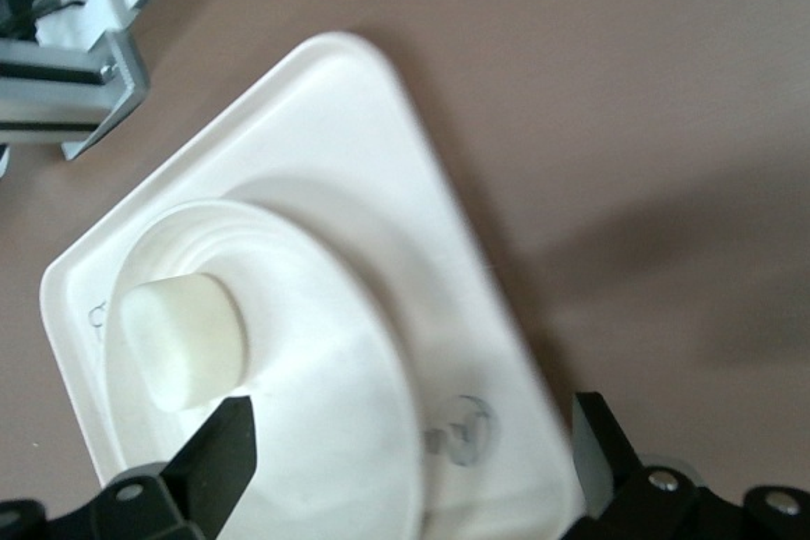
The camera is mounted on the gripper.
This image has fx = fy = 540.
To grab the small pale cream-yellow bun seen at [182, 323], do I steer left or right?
Looks like left.
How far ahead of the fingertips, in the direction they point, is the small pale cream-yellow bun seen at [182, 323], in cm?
About 9.1 centimetres, forward only.
